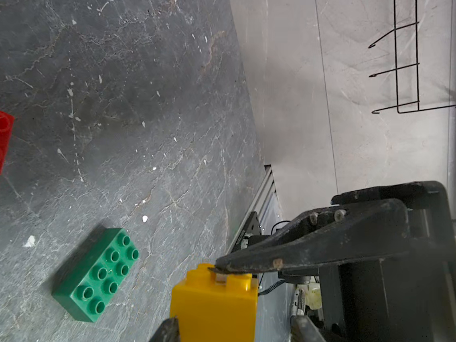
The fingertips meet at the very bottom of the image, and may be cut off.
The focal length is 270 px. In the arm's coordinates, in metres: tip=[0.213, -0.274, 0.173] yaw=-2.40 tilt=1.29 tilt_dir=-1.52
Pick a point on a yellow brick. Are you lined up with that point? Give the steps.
Yellow brick: pixel (213, 308)
Spot straight below the gripper: (209, 333)
Error right in the image ~ -0.003 m
Error up in the image ~ 0.008 m
Image right, in the arm's axes = (cos(yaw), sin(yaw)) = (cos(-2.40), sin(-2.40)) = (-0.737, -0.675)
Image up, in the arm's axes = (-sin(yaw), cos(yaw)) = (0.675, -0.737)
Move = error right * image right + error up * image up = -0.003 * (-0.737, -0.675) + 0.008 * (0.675, -0.737) = (0.008, -0.004) m
Target = tip + move = (0.213, -0.274) + (0.008, -0.004) = (0.221, -0.278) m
Length of the move = sqrt(0.008**2 + (-0.004)**2) = 0.009 m
Lined up (within 0.02 m)? 0.009 < 0.02, so yes
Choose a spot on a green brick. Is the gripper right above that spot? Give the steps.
Green brick: pixel (85, 293)
Spot straight below the gripper: (209, 333)
Error right in the image ~ 0.049 m, after correcting for the viewing angle (in raw pixels, the point is left of the landing spot)
Error up in the image ~ 0.013 m
Image right, in the arm's axes = (cos(yaw), sin(yaw)) = (cos(-2.40), sin(-2.40)) = (-0.737, -0.675)
Image up, in the arm's axes = (-sin(yaw), cos(yaw)) = (0.675, -0.737)
Move = error right * image right + error up * image up = 0.049 * (-0.737, -0.675) + 0.013 * (0.675, -0.737) = (-0.027, -0.043) m
Target = tip + move = (0.213, -0.274) + (-0.027, -0.043) = (0.186, -0.317) m
Length of the move = sqrt((-0.027)**2 + (-0.043)**2) = 0.051 m
Lined up (within 0.02 m)? 0.051 >= 0.02, so no
